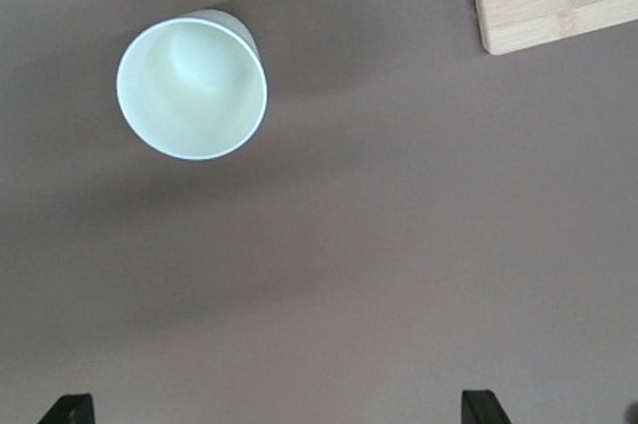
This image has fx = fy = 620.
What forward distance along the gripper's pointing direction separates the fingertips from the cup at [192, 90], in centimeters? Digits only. 24.2
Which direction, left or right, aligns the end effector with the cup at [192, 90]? left
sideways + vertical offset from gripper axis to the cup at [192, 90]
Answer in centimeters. left by 6.7, up by 8.5
